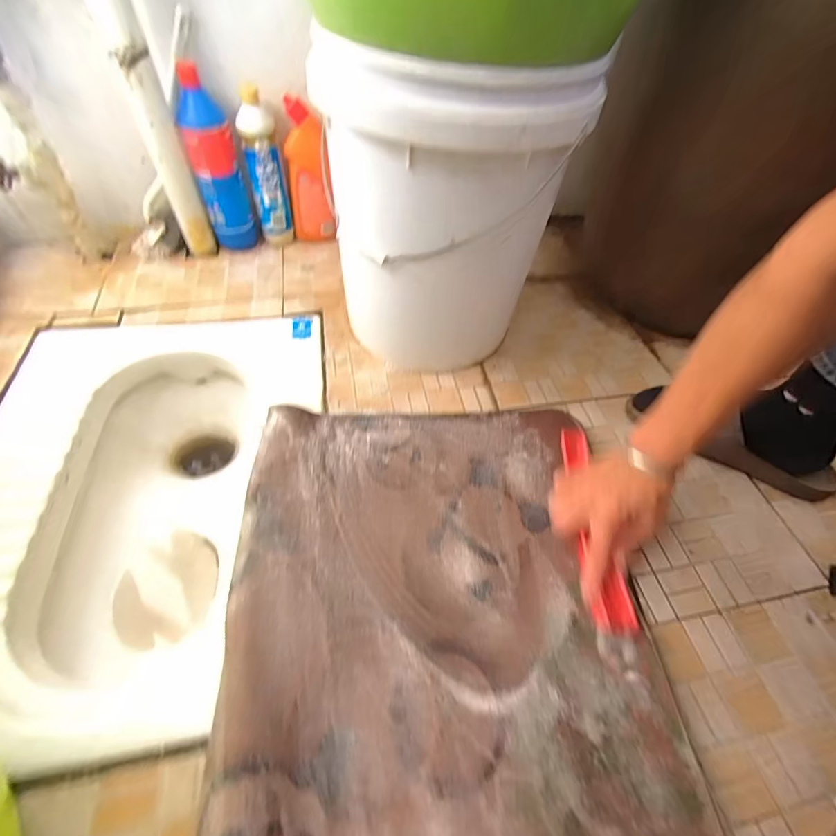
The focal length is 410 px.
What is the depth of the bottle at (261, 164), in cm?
66.8
